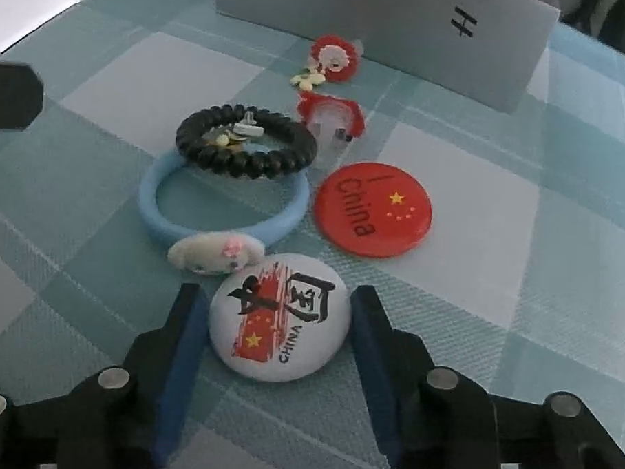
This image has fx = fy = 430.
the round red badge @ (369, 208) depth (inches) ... 5.7
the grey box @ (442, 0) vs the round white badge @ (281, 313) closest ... round white badge
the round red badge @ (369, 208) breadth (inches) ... 1.7
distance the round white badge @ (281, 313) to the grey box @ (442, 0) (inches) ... 6.0
